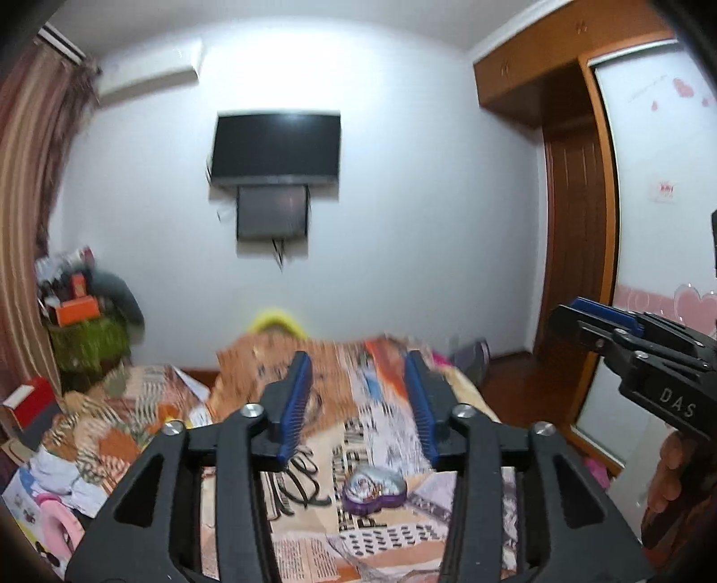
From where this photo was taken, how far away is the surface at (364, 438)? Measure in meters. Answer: 0.50
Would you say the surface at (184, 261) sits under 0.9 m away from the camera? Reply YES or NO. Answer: NO
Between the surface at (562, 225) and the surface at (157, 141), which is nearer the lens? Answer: surface at (157, 141)
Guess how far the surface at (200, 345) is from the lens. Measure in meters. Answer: 1.46
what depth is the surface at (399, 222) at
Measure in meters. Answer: 1.63
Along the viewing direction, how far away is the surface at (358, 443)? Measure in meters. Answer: 0.47
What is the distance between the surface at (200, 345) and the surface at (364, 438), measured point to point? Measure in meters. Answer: 1.38
